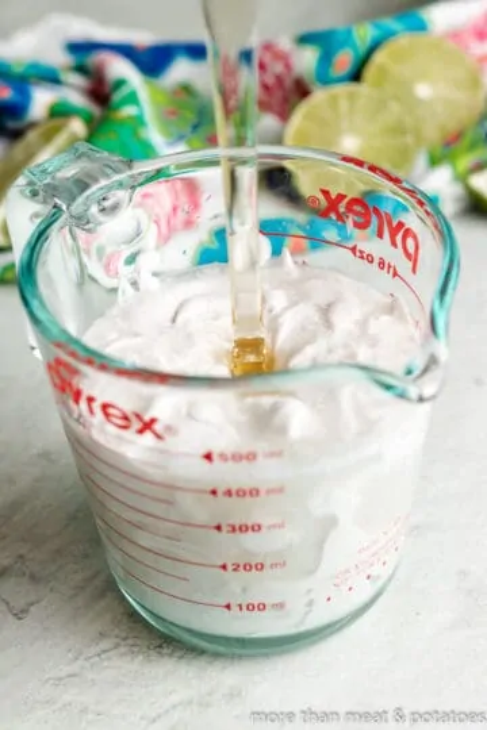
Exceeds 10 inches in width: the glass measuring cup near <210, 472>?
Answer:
No
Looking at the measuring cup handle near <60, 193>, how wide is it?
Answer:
Looks like 1.0 inches.
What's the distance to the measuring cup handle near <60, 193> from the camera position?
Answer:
18.7 inches from the camera.
